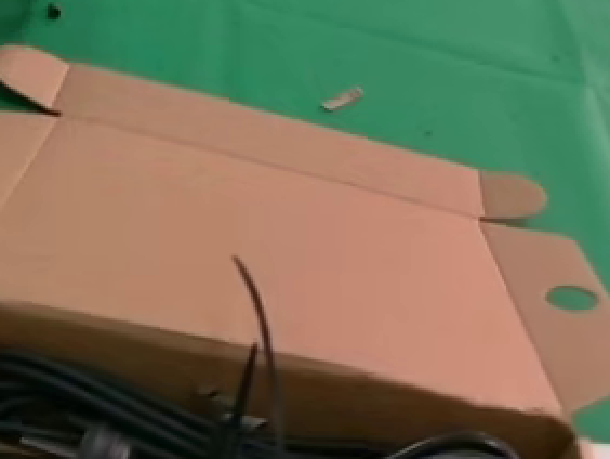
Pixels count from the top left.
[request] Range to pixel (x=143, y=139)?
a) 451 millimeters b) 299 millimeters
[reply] a
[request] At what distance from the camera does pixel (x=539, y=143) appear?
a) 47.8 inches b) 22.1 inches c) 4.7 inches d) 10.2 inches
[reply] b
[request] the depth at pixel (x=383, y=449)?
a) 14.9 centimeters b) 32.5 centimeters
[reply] b
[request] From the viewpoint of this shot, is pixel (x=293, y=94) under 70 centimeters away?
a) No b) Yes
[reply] b
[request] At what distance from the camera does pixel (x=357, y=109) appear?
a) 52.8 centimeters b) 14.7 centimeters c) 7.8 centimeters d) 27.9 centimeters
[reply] a
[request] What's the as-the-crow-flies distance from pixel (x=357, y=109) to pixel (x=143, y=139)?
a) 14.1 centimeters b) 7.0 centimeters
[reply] a
